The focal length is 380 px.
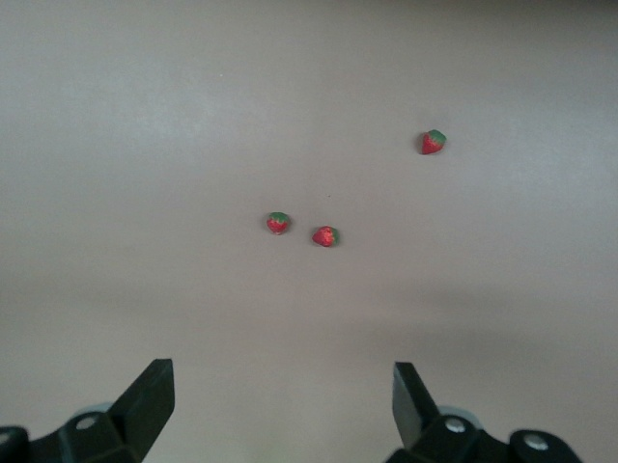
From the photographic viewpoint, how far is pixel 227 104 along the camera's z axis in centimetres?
56.9

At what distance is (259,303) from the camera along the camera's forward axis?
0.617m

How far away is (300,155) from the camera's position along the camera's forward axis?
0.578 meters

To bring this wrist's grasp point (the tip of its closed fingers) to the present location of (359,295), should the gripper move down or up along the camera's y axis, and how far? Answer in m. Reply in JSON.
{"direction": "down", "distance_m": 0.042}

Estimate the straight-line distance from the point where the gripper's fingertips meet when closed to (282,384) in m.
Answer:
0.517

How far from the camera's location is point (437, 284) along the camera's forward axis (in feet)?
1.980

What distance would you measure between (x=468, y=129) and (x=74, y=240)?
0.651m

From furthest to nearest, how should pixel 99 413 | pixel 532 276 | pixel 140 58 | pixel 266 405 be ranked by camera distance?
pixel 266 405 → pixel 532 276 → pixel 140 58 → pixel 99 413

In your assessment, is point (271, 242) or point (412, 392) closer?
point (412, 392)

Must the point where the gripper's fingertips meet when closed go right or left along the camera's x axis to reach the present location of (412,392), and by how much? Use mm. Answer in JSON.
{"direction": "right", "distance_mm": 44}

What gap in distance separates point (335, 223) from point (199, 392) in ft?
1.235

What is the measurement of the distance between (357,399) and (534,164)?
47.8 cm

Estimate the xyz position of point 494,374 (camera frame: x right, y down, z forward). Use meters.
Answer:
(0.309, 0.239, 0.625)

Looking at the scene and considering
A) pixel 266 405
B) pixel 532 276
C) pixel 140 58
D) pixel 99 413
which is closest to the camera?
pixel 99 413

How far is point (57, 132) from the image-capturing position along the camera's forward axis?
581mm

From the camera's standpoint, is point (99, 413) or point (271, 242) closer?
point (99, 413)

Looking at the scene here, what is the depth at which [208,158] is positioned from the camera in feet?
1.909

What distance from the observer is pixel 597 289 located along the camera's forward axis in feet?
1.966

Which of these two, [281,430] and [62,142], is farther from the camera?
[281,430]

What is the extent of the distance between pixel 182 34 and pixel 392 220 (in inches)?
16.74

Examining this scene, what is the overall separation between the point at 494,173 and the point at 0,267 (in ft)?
2.678

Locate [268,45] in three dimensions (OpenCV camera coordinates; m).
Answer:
(-0.063, -0.279, 0.554)

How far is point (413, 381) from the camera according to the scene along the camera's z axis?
128 mm

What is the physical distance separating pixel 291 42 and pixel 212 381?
22.20 inches

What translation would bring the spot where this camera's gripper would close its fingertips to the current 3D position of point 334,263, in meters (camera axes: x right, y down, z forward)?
(0.048, -0.010, 0.439)

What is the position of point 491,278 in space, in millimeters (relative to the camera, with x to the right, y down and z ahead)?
(290, 73, 600)

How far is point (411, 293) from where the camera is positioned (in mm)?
607
